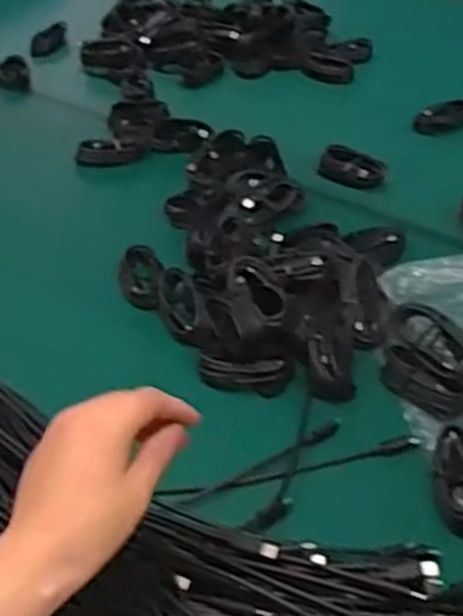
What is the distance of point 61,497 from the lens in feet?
1.285

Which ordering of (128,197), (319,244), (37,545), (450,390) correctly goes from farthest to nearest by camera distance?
(128,197)
(319,244)
(450,390)
(37,545)

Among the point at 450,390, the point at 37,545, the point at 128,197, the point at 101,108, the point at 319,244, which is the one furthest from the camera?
the point at 101,108

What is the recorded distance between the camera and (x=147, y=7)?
3.907ft

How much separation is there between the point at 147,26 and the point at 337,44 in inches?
10.18

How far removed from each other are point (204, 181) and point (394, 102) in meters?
0.288

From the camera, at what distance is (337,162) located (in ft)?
2.880

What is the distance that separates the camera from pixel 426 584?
50.0cm

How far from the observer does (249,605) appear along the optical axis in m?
0.476

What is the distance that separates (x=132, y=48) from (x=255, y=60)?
0.162m

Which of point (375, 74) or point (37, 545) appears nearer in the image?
point (37, 545)

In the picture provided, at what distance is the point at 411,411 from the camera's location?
640mm

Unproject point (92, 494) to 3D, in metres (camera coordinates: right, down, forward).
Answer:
(-0.067, 0.089, 0.397)

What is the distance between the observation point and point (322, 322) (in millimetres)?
663

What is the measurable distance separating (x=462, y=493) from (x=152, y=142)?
52.1 centimetres

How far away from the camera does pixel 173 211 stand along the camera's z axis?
811 millimetres

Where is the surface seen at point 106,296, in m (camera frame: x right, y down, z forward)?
(-0.124, -0.012, 0.814)

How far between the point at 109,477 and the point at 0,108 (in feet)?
2.394

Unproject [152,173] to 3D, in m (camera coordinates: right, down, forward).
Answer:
(-0.087, -0.148, 0.899)

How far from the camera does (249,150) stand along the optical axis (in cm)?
88.5

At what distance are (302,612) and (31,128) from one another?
0.709m

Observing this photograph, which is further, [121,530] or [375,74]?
[375,74]

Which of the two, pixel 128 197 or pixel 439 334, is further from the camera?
pixel 128 197
